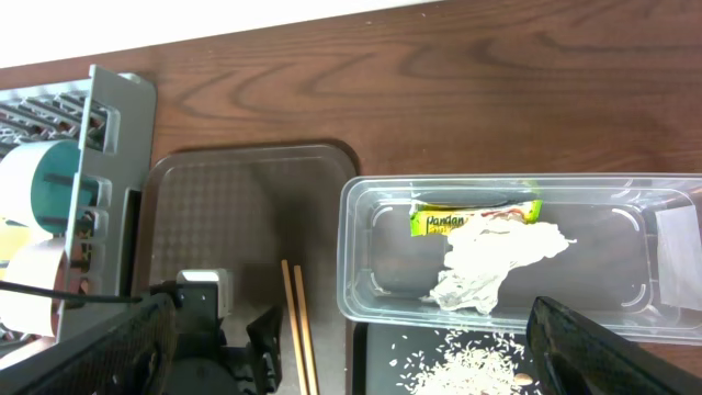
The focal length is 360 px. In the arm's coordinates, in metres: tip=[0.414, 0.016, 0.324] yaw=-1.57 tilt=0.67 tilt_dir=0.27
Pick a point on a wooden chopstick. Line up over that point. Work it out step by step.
Wooden chopstick: pixel (298, 270)
Spot straight below the gripper: (408, 286)
Gap right in the image ≈ -0.133 m
Gap up in the image ≈ 0.018 m
Image right, in the arm's axes = (cos(yaw), sin(yaw)) = (cos(-1.57), sin(-1.57)) = (0.001, -1.000)
Image up, in the arm's axes = (-sin(yaw), cos(yaw)) = (1.000, 0.001)
Move = gap right · image right + gap up · image up = -0.133 · (0.001, -1.000) + 0.018 · (1.000, 0.001) = (0.018, 0.133) m
New position = tip + move = (0.414, 0.016) + (0.018, 0.133) = (0.432, 0.149) m
Length of the move = √(0.018² + 0.133²) = 0.134 m
Lined up to begin with (within 0.02 m)? 0.134 ≥ 0.02, so no
